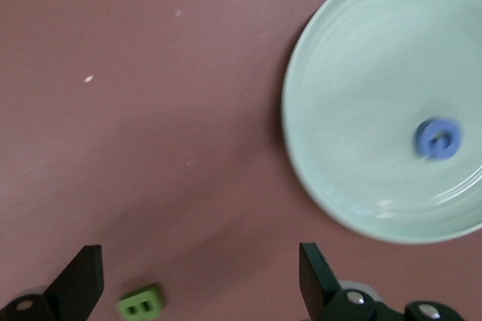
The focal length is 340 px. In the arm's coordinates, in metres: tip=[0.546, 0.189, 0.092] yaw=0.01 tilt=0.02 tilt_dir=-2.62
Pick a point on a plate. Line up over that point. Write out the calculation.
Plate: at (334, 73)
Where the gripper would land: (210, 188)
Error right in the picture: about 0.093 m
Error up in the picture: about 0.087 m
Picture right, in the arm's axes = (cos(yaw), sin(yaw)) = (cos(0.01), sin(0.01)) = (1.000, 0.010)
Picture up, in the arm's axes = (-sin(yaw), cos(yaw)) = (-0.010, 1.000)
Move = error right * picture right + error up * picture up = 0.093 * (1.000, 0.010) + 0.087 * (-0.010, 1.000) = (0.092, 0.088) m
New position = tip + move = (0.546, 0.189) + (0.092, 0.088) = (0.638, 0.277) m
Length of the move = sqrt(0.092^2 + 0.088^2) = 0.127 m
Already lined up (within 0.02 m)? 0.127 >= 0.02, so no
